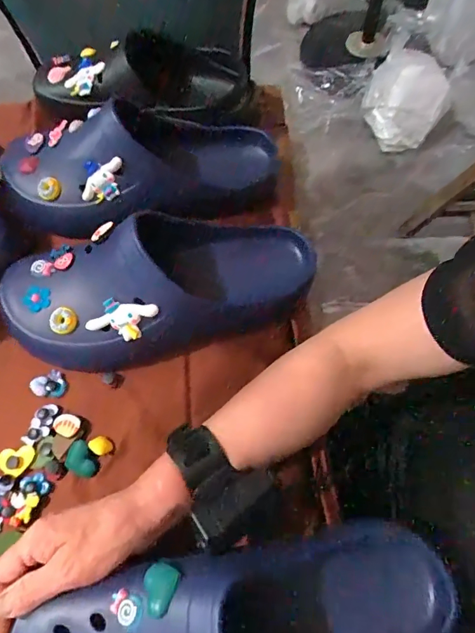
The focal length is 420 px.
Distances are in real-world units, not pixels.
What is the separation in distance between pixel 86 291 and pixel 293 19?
1491 mm

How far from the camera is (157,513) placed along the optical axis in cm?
30.3

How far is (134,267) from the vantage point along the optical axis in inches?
14.18

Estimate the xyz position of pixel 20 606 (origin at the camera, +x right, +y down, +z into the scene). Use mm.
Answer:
(-147, 197, 288)

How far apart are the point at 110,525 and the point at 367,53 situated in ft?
4.452

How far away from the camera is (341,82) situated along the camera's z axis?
48.47 inches

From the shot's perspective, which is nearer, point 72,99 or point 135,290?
point 135,290

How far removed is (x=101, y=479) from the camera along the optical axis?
370 millimetres

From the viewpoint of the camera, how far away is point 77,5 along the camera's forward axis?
1.573ft

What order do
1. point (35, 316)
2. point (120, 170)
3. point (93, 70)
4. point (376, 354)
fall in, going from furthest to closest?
1. point (93, 70)
2. point (120, 170)
3. point (35, 316)
4. point (376, 354)

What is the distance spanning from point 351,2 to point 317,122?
482mm

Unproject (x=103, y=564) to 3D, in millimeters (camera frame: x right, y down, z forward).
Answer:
(-91, 169, 289)

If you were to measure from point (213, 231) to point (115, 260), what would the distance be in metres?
0.098

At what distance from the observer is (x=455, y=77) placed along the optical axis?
1228 millimetres

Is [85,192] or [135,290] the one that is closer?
[135,290]

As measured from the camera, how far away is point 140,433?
15.27 inches

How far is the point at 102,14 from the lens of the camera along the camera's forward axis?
476 millimetres

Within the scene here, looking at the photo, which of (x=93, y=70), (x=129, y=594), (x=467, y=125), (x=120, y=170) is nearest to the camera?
(x=129, y=594)

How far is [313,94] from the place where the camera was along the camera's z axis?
1232mm

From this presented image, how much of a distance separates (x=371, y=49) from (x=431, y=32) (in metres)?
0.231

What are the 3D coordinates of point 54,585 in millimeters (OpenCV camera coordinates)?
(-122, 180, 283)

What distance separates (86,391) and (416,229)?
0.935 m
